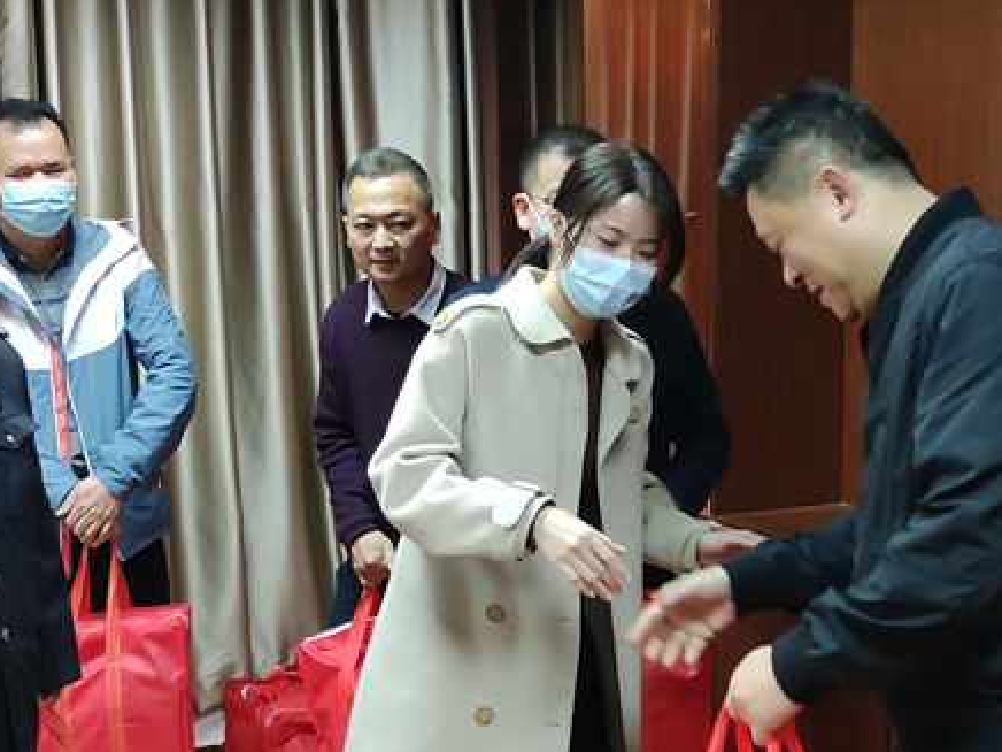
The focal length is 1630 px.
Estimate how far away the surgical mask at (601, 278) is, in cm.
227.0
